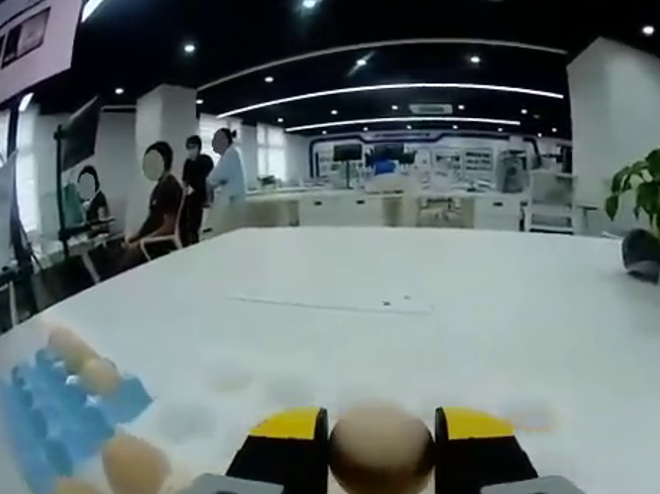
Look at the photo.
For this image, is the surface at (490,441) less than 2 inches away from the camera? No.
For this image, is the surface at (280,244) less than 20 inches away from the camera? No.
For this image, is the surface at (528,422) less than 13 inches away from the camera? Yes.
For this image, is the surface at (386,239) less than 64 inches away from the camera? Yes.
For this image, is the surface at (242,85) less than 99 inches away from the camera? No.
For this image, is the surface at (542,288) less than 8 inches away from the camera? No.
